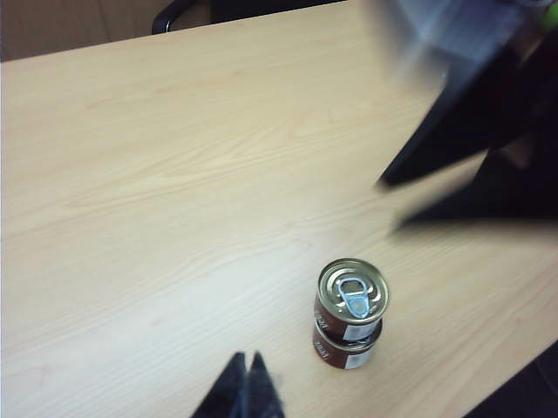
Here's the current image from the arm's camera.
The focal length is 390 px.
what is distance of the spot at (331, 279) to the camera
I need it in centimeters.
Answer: approximately 31.5 centimeters
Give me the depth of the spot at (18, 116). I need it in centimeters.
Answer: approximately 58.7 centimeters
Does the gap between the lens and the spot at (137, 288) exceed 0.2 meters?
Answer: yes
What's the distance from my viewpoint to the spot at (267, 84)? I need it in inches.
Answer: approximately 26.9 inches
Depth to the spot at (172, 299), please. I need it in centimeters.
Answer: approximately 37.7 centimeters
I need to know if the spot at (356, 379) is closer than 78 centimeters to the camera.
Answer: yes
